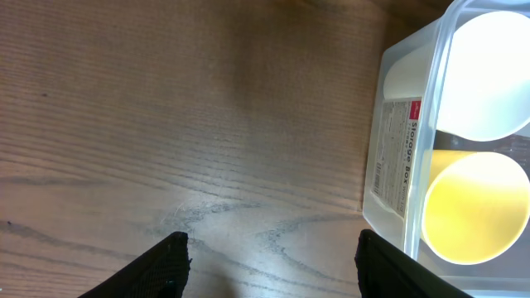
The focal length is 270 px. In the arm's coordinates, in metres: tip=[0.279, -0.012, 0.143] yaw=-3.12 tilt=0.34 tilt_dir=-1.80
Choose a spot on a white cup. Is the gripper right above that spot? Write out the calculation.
White cup: at (484, 104)
Spot straight below the gripper: (251, 163)
Error right in the image: about 0.152 m
Error up in the image: about 0.055 m
Image right, in the arm's axes = (cos(yaw), sin(yaw)) = (cos(-3.12), sin(-3.12)) = (-1.000, -0.022)
Image up, in the arm's axes = (-sin(yaw), cos(yaw)) = (0.022, -1.000)
Move = error right * image right + error up * image up = 0.152 * (-1.000, -0.022) + 0.055 * (0.022, -1.000) = (-0.151, -0.058) m
New position = tip + move = (0.279, -0.012) + (-0.151, -0.058) = (0.128, -0.070) m
Distance to move = sqrt((-0.151)^2 + (-0.058)^2) = 0.162 m
Lined up (within 0.02 m)? 0.162 >= 0.02, so no
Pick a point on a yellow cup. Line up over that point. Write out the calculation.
Yellow cup: at (477, 199)
Spot straight below the gripper: (251, 163)
Error right in the image: about 0.171 m
Error up in the image: about -0.016 m
Image right, in the arm's axes = (cos(yaw), sin(yaw)) = (cos(-3.12), sin(-3.12)) = (-1.000, -0.022)
Image up, in the arm's axes = (-sin(yaw), cos(yaw)) = (0.022, -1.000)
Move = error right * image right + error up * image up = 0.171 * (-1.000, -0.022) + (-0.016) * (0.022, -1.000) = (-0.171, 0.012) m
New position = tip + move = (0.279, -0.012) + (-0.171, 0.012) = (0.108, 0.000) m
Distance to move = sqrt((-0.171)^2 + 0.012^2) = 0.171 m
Lined up before the move (within 0.02 m)? 0.171 >= 0.02, so no
